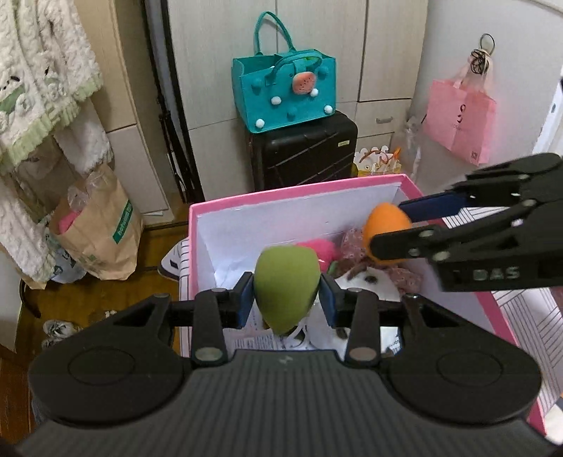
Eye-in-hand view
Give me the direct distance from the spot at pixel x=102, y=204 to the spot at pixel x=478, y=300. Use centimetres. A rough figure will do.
94 centimeters
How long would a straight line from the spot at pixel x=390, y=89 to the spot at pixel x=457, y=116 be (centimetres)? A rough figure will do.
34 centimeters
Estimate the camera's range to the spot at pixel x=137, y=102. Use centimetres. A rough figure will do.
79 centimeters
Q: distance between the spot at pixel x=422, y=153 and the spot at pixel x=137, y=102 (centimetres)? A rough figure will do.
125 centimeters
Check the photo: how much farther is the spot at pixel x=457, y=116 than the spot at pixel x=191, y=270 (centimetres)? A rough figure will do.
63 centimeters
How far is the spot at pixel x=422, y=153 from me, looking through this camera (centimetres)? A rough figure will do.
111 centimeters
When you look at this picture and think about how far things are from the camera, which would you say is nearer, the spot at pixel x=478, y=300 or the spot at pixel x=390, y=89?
the spot at pixel x=478, y=300
